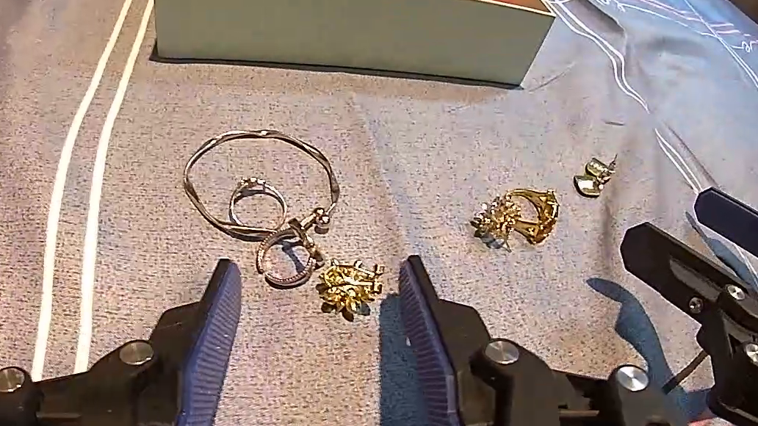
Tell me how far into the scene the gold flower earring located at (349, 288) sits, measured from the camera. Round it. Spell it out.

five inches

How long would a straight line from the pale green box located at (352, 24) to the gold flower earring located at (349, 288) be? Round it. Spell it out.

five inches

narrower than 2 inches, the gold flower earring located at (349, 288)?

yes

